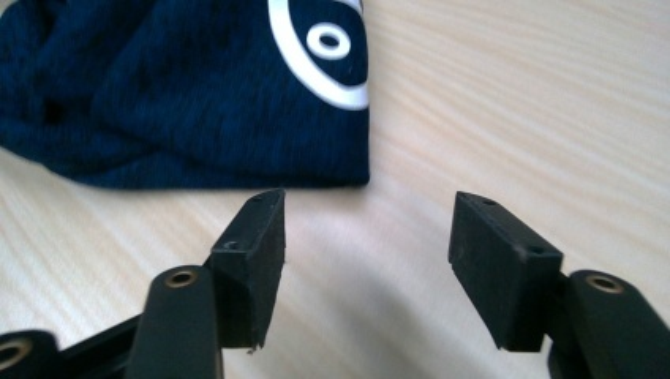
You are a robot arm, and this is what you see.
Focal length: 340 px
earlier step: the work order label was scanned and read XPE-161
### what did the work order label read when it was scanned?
the work order label read XPE-161.

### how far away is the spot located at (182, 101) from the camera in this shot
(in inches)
roughly 6.1 inches

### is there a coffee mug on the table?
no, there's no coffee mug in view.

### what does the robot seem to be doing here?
it looks like the open gripper is getting ready to handle the dark blue fabric on the table.

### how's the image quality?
a bit soft and grainy, with fairly even light

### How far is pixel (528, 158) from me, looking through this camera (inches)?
roughly 6.7 inches

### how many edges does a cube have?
a cube has 12 edges.

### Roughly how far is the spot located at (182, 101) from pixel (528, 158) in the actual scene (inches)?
roughly 6.6 inches

